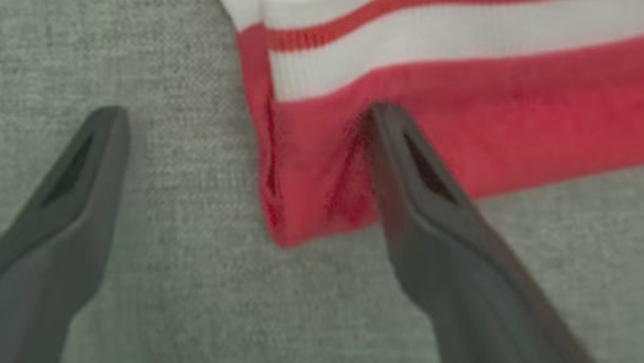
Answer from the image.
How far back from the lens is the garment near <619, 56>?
10 cm
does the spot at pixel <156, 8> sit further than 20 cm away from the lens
No
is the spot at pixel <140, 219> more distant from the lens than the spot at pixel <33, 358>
Yes
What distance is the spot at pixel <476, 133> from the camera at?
11 cm
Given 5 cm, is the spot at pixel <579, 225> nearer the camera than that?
No
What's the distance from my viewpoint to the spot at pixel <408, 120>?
10 cm
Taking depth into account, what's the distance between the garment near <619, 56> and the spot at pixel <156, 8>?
8 cm
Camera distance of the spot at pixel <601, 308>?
12 cm
